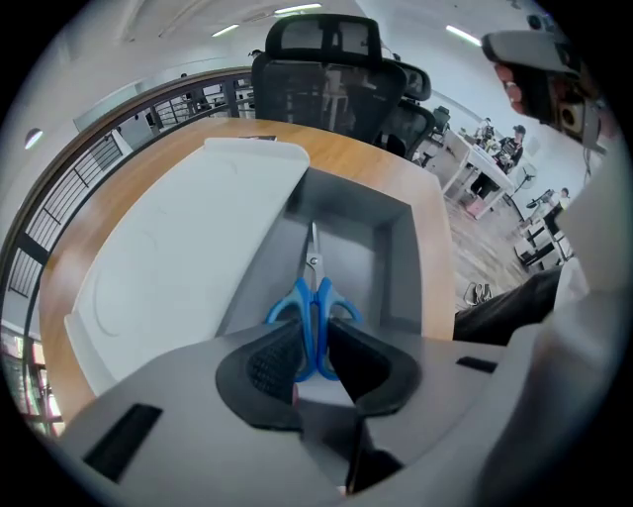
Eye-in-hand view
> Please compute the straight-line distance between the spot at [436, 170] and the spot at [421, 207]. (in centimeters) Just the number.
341.1
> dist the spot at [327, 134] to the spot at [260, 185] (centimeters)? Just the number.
39.2
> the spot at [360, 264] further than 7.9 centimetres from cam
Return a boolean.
true
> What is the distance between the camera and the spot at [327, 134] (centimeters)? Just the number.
37.6
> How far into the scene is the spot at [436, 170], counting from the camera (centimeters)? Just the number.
232.3
